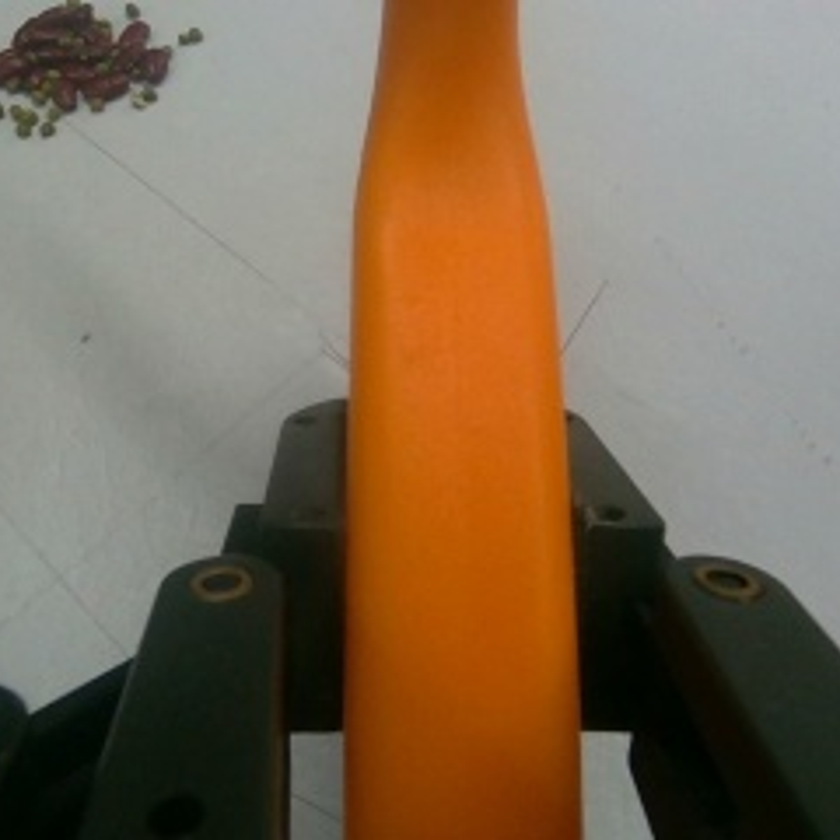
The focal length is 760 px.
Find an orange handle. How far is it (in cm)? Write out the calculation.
Position in the image: (460, 624)
Endpoints: (351, 419), (561, 419)
Span in the image = 561 - 351 = 210 px
Real span ≈ 2.1 cm
Distance = focal length × real span / span in the image = 760 × 2.1 / 210 = 7.6 cm
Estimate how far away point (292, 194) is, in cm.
23.1
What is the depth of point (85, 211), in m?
0.230
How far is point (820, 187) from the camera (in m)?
0.229
